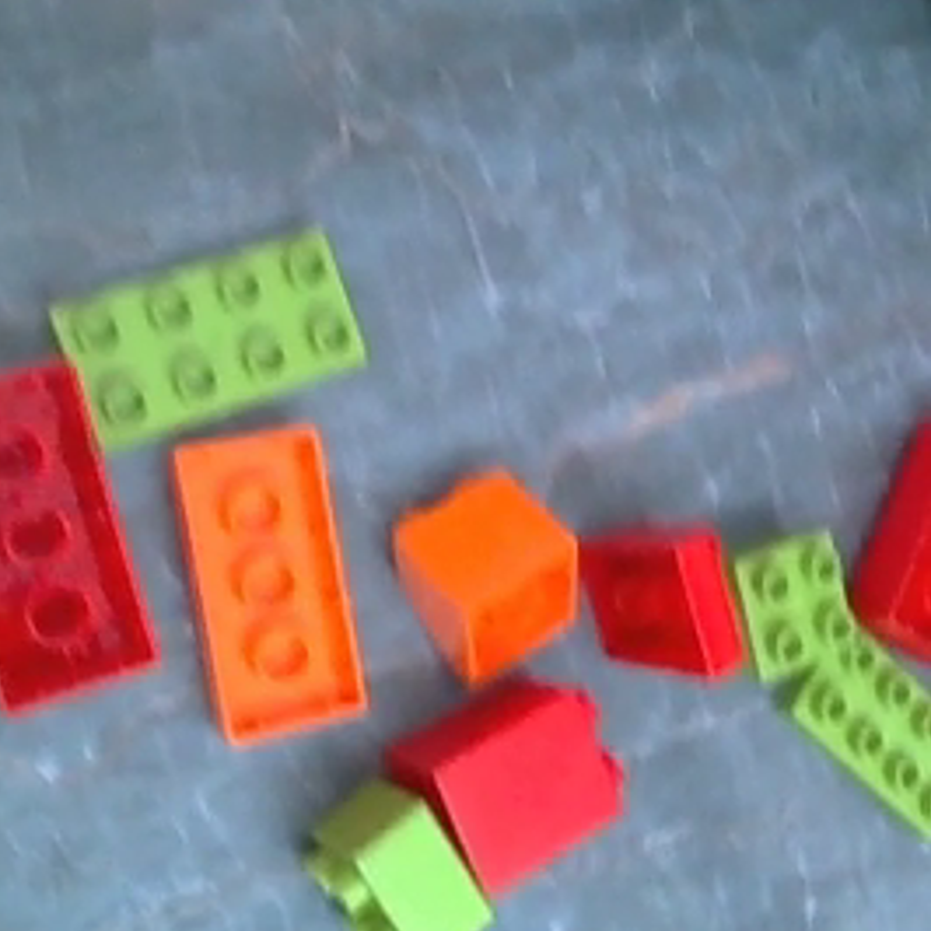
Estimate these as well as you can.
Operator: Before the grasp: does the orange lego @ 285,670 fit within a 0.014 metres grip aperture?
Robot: no
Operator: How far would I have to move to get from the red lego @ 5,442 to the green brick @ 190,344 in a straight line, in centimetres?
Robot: 4.5 centimetres
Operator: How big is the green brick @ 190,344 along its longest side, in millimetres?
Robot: 61 millimetres
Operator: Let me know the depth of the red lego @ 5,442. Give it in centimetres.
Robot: 26.9 centimetres
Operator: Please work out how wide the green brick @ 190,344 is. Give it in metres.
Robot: 0.033 metres
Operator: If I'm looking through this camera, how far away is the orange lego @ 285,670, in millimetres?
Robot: 303 millimetres
